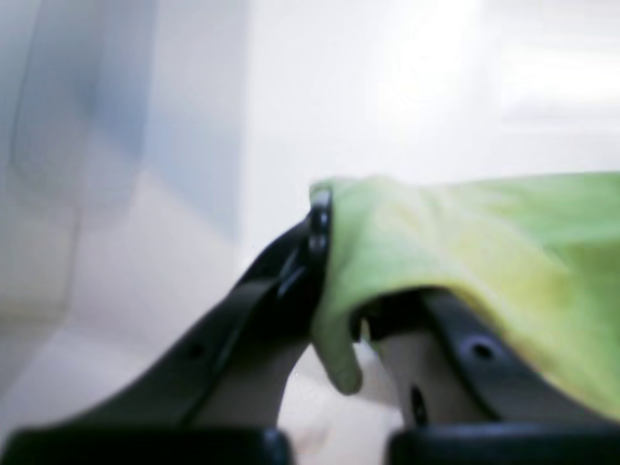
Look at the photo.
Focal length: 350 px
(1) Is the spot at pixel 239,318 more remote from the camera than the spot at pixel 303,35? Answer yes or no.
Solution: no
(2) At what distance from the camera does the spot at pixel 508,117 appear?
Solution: 0.385 m
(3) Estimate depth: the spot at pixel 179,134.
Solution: 0.415 m
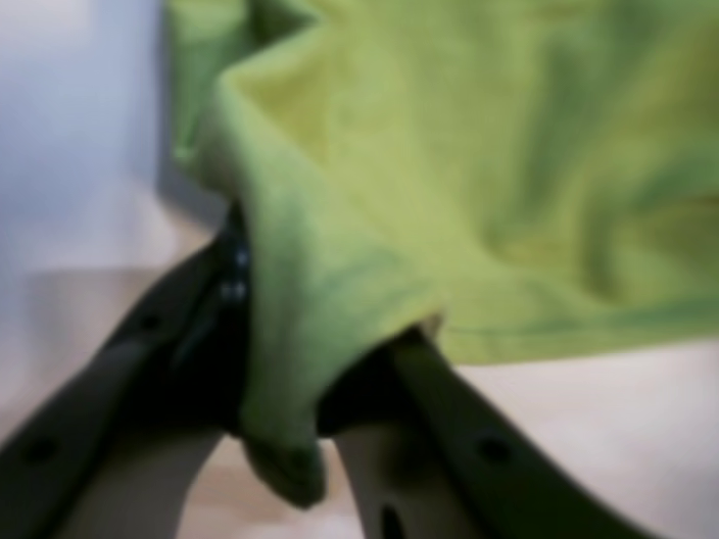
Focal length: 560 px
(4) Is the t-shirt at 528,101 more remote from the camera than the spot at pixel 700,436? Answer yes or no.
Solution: no
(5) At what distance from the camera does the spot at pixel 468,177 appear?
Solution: 0.155 m
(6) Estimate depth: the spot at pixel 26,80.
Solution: 0.160 m
